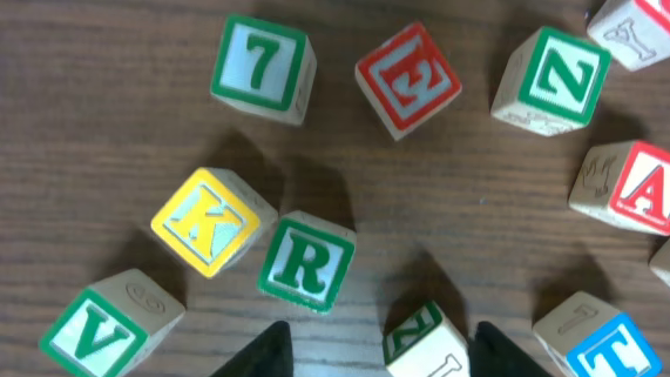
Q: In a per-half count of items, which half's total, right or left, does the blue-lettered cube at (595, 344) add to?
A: right
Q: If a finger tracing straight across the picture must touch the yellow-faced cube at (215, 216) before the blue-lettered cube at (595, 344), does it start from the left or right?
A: left
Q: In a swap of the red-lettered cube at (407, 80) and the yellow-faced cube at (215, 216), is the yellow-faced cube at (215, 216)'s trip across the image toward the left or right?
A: right
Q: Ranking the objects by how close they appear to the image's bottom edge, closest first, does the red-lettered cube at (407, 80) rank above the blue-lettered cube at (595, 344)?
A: no
